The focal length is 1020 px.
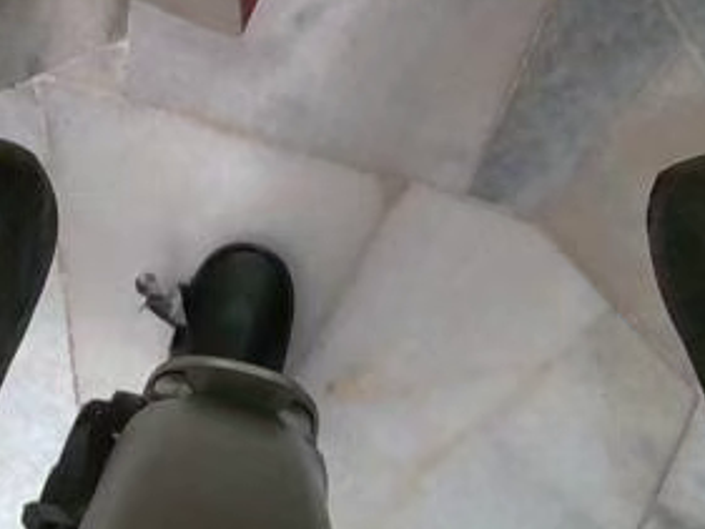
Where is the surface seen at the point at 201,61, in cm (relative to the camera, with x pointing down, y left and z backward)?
(-12.5, 9.3, -60.8)

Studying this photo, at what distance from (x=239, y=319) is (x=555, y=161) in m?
0.22

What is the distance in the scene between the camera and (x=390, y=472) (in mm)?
658

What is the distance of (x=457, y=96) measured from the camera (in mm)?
619

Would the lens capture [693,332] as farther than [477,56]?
No

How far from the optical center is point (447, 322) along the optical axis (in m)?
0.64

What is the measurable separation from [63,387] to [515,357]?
0.28 meters

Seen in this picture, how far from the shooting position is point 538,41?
0.62 metres

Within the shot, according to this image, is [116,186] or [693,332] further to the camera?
[116,186]

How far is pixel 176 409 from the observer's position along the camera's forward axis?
11.35 inches

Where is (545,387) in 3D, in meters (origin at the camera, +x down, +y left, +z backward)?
(0.074, -0.118, -0.652)

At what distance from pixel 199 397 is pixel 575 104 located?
1.286 feet

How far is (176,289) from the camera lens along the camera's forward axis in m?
0.63

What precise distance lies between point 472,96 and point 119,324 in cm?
26.2

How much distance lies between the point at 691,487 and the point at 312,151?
31.5 centimetres

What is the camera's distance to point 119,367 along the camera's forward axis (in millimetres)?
640

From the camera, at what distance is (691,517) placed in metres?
0.67

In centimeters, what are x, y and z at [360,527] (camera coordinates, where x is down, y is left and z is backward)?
(16.3, -0.3, -66.4)

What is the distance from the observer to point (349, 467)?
65.7cm

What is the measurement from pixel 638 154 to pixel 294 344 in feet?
0.80
